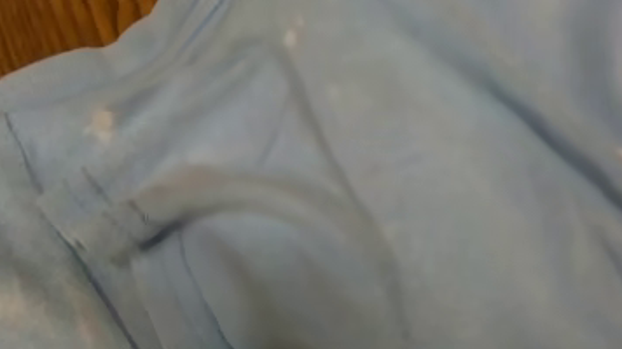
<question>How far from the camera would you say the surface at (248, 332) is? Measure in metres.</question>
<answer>0.152 m</answer>
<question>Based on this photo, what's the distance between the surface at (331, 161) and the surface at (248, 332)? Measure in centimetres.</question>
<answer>5.7 cm</answer>
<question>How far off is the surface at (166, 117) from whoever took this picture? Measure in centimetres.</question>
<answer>17.2 cm</answer>
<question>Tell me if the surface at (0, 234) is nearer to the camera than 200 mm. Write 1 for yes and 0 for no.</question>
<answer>1</answer>
